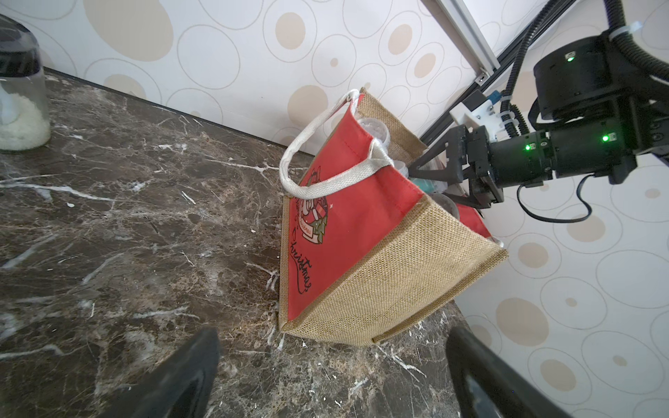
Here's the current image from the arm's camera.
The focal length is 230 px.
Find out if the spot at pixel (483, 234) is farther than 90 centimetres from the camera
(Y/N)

N

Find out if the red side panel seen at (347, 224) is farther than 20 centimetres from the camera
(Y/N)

Y

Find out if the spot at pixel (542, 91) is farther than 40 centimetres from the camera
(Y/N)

N

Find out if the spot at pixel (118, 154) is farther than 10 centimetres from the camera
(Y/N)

Y

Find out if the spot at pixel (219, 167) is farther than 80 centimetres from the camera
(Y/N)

N

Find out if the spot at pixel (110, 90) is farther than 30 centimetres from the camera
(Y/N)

Y

